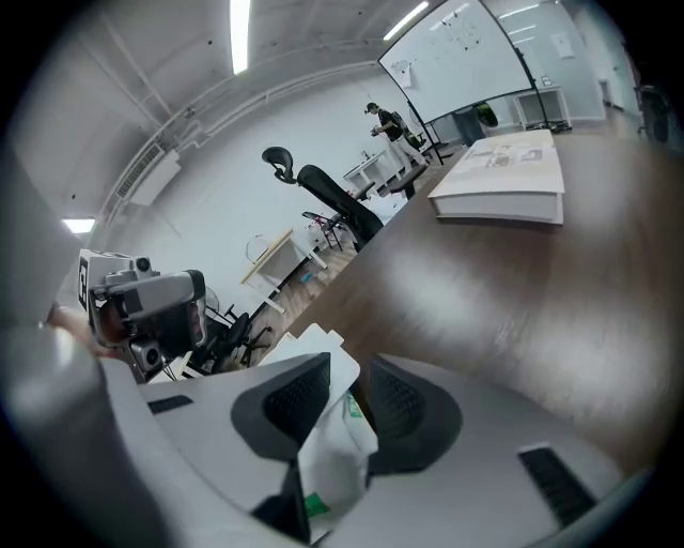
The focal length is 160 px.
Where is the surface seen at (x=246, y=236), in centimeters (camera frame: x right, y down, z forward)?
(-180.4, -70.2, 256.0)

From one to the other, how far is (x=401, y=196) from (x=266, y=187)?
8.193 ft

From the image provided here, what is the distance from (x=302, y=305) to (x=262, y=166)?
8.275ft

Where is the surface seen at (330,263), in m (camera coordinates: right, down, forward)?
(-0.249, -0.170, 2.360)

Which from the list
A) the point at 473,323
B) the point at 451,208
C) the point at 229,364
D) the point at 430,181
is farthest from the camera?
the point at 229,364

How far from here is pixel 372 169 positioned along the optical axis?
317.3cm

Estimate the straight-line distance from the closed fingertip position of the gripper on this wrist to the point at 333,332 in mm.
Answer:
96

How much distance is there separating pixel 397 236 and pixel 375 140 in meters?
4.082

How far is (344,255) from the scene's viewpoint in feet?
7.505

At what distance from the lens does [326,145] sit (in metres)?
2.666

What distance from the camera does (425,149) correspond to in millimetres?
3450

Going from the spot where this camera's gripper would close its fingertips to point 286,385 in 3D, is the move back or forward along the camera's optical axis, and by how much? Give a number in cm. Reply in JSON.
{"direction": "back", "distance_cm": 4.2}

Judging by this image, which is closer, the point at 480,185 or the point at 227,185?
the point at 480,185

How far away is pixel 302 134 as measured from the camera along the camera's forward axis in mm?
2433

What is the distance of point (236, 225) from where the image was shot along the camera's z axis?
2.447 metres

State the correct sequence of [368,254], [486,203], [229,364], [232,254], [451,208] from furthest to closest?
[232,254], [229,364], [368,254], [451,208], [486,203]

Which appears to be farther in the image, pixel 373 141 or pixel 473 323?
pixel 373 141

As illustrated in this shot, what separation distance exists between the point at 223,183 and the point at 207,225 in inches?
30.60

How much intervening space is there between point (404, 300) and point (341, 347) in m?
0.088

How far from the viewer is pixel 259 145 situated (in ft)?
7.220

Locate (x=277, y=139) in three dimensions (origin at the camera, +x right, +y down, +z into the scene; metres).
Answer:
(-1.281, -2.473, 2.292)

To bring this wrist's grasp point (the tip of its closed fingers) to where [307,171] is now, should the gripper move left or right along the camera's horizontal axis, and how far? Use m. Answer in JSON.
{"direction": "left", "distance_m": 0.175}

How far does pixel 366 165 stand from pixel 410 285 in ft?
10.975

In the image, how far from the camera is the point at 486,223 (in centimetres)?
15.7

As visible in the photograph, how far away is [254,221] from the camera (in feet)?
8.385

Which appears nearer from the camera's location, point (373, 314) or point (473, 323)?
point (473, 323)

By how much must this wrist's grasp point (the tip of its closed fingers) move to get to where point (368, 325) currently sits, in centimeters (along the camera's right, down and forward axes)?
(3.0, 0.4, 6.9)
